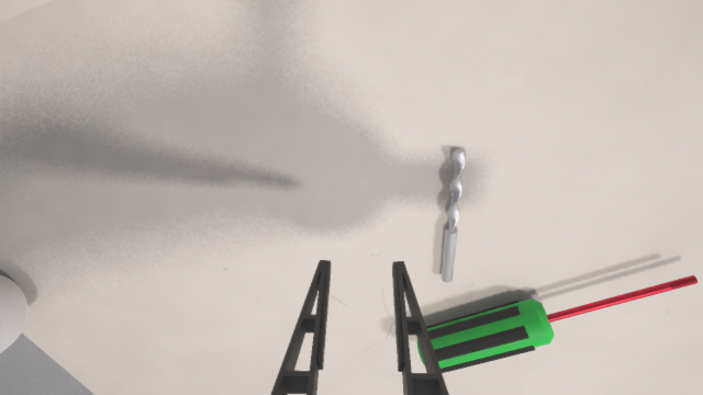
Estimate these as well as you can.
Question: Could you tell me how far apart the screwdriver at (514,328) and pixel (157,104) really are? Use a full sentence.
Answer: From the screwdriver at (514,328) to pixel (157,104) it is 0.17 metres.

Question: Need depth of the screwdriver at (514,328) from the camera. Use a full sentence.
Answer: The screwdriver at (514,328) sits 0.20 metres from the camera.

Question: When you look at this photo, can you tell me which of the two, pixel (661,164) or pixel (205,301), is positioned farther away from the camera that took it? Use a full sentence.
Answer: Between pixel (661,164) and pixel (205,301), the one lying at greater depth is pixel (205,301).

Question: Can you tell if pixel (157,104) is closer to the camera than pixel (160,312)?
Answer: Yes.

Question: Depth estimate for pixel (269,349), please. Use a full sentence.
Answer: The depth of pixel (269,349) is 0.25 metres.

Question: i need the depth for pixel (518,60)
Use a full sentence.
Answer: The distance between the camera and pixel (518,60) comes out to 0.14 metres.

Question: Distance from pixel (518,60) to pixel (1,104)? Use a full sentence.
Answer: As the crow flies, pixel (1,104) to pixel (518,60) is 0.18 metres.

Question: Tell me the distance between the camera and pixel (1,104). Use a full sentence.
Answer: From the viewpoint of this photo, pixel (1,104) is 0.16 metres away.

